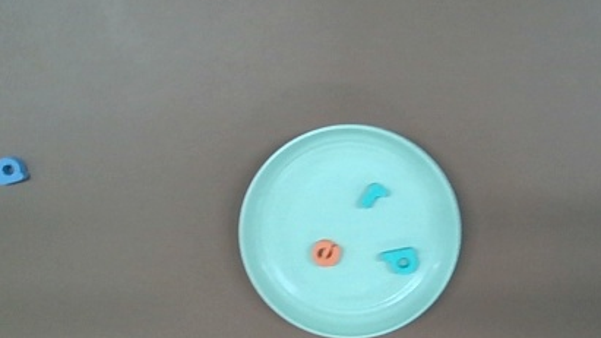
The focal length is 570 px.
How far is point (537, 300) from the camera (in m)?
0.546
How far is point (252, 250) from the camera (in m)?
0.524
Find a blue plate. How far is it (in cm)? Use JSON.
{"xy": [350, 211], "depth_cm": 52.6}
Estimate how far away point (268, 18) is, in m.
0.490
